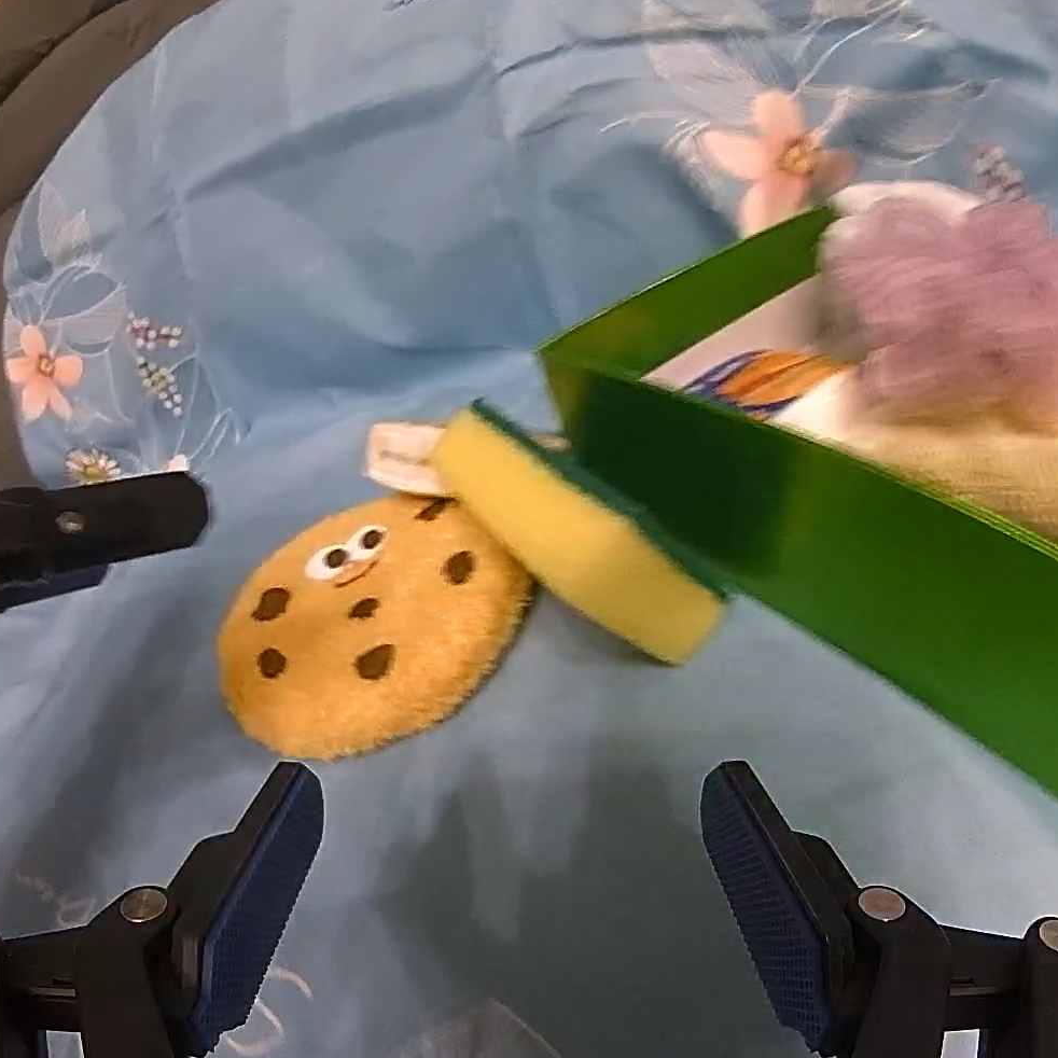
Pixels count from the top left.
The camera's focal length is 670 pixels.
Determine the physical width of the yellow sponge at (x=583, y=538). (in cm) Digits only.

2.9

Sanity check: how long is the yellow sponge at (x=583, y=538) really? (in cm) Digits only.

10.6

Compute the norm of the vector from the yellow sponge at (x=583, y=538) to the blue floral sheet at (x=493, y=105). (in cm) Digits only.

27.4

